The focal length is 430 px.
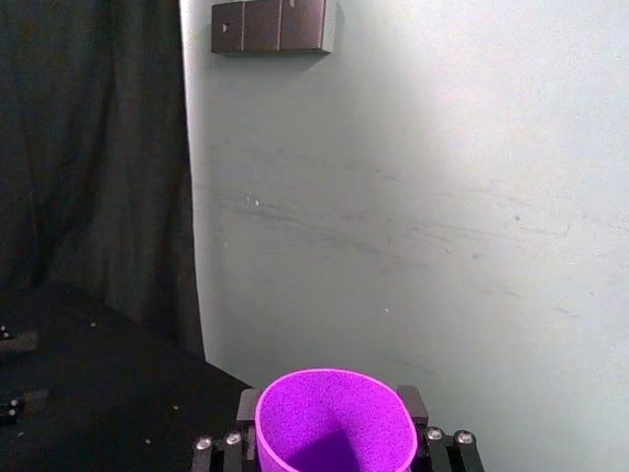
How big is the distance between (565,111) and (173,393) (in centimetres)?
64.5

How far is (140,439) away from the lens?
47.8cm

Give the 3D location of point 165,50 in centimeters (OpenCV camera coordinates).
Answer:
(-30.4, -37.9, 87.5)

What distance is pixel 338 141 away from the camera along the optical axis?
788 mm

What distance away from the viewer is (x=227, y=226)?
0.984m

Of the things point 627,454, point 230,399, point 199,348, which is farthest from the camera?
point 199,348

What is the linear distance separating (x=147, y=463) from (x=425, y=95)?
63.2 centimetres

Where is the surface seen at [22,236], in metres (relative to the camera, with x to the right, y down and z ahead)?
(-0.561, 0.000, 0.807)

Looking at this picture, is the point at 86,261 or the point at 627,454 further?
the point at 86,261

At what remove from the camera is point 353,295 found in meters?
0.828

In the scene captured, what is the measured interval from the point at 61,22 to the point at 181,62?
0.719 ft

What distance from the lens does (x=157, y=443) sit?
1.553 ft

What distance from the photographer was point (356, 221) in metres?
0.796

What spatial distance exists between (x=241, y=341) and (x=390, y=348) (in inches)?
15.54

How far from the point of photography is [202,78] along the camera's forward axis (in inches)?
37.31

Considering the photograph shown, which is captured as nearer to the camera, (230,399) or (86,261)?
(230,399)

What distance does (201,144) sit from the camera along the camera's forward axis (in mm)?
982

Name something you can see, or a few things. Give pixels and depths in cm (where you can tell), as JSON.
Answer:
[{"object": "dark curtain", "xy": [57, 145], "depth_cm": 81.2}, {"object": "cup", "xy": [334, 426]}]
